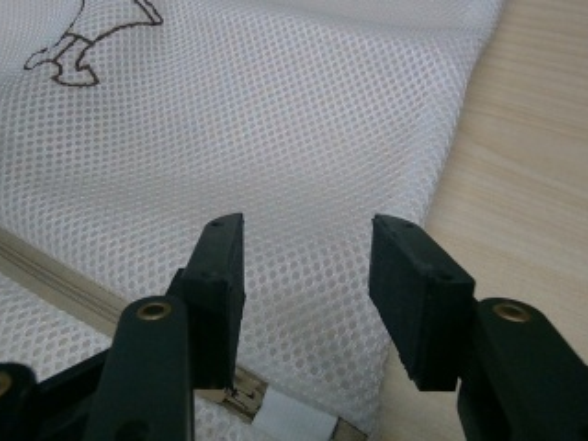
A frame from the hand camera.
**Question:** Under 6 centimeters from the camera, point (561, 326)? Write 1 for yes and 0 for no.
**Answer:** 0

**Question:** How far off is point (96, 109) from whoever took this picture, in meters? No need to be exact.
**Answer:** Around 0.20 meters

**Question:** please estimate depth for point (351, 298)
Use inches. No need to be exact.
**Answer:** Around 6 inches

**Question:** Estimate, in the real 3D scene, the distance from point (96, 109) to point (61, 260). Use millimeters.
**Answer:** Around 84 millimeters

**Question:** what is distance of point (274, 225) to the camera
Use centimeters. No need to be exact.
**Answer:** Around 16 centimeters

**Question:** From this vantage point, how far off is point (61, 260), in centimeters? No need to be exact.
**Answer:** Around 15 centimeters

